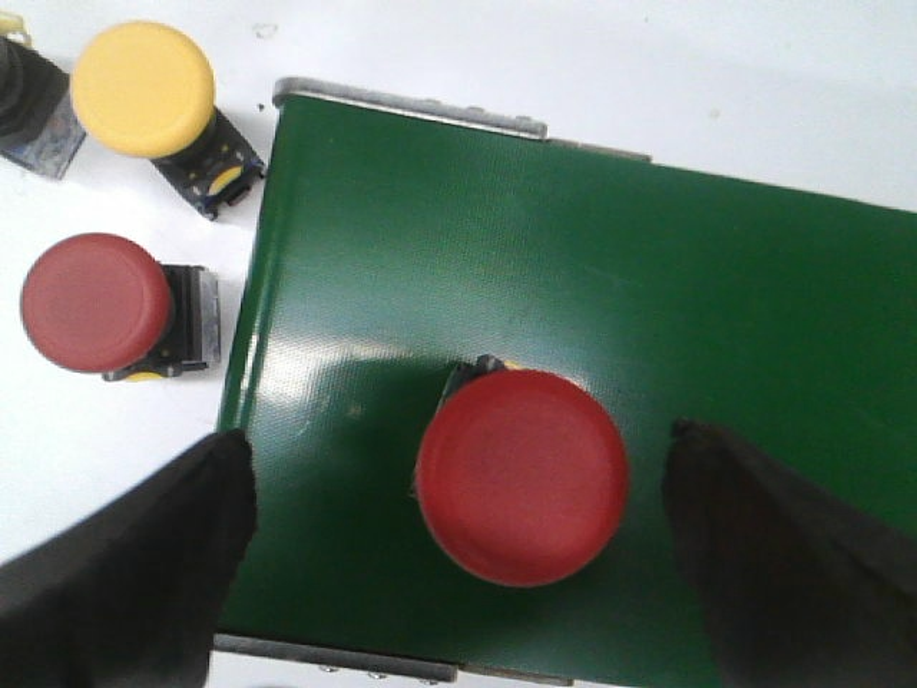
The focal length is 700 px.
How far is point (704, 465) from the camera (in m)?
0.106
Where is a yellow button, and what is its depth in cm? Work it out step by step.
Location: (141, 85)
Edge pixels: (72, 89), (214, 89)
Size in pixels = 214 - 72 = 142 px
True size ≈ 3.8 cm
Distance = focal length × true size / size in pixels = 700 × 3.8 / 142 = 18.7 cm
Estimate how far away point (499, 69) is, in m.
0.282
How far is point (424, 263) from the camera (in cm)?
20.3
